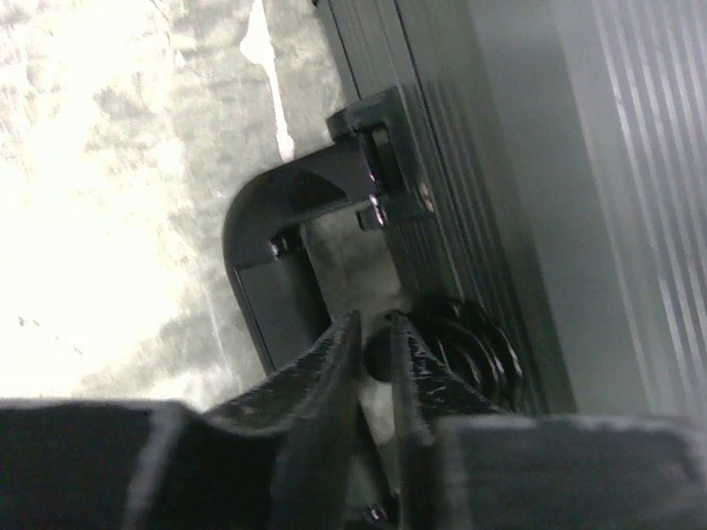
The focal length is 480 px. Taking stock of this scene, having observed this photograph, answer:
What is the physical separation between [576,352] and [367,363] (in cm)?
7.0

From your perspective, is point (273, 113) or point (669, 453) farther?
point (273, 113)

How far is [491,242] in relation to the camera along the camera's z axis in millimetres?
110

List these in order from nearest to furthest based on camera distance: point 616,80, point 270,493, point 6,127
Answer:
1. point 270,493
2. point 616,80
3. point 6,127

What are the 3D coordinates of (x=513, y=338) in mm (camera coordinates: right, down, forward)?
(40, 18, 116)

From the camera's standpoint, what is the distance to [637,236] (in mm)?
93

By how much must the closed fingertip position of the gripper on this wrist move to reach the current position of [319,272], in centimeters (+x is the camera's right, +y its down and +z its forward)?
(-1.9, -1.6, 2.6)

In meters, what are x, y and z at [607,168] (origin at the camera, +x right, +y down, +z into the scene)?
(0.050, -0.019, 0.090)

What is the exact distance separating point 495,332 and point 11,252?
5.54 inches

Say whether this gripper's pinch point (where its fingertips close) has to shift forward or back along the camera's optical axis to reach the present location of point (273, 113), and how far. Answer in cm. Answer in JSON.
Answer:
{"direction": "forward", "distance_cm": 1.9}

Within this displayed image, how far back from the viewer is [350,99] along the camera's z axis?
6.84 inches

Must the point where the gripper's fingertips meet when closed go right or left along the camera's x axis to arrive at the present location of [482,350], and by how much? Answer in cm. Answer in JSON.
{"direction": "right", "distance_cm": 2.6}

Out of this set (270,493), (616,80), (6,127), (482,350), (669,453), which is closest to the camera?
(669,453)

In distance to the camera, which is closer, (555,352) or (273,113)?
(555,352)

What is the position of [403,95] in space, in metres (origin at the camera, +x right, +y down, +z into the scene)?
(0.013, -0.045, 0.125)

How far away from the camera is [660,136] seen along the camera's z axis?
3.73 inches

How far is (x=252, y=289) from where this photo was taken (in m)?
0.151

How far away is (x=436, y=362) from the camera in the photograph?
0.101 m

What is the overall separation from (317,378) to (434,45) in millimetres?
75

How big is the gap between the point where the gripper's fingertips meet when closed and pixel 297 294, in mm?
26

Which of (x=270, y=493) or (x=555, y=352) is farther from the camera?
(x=555, y=352)

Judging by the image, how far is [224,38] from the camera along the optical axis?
16.3 centimetres

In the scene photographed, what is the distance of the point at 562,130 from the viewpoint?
0.089 metres

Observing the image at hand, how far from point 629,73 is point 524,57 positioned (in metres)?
0.024

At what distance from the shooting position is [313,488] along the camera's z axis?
67mm

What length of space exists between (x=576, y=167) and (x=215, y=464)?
0.082m

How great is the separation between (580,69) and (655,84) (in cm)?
2.0
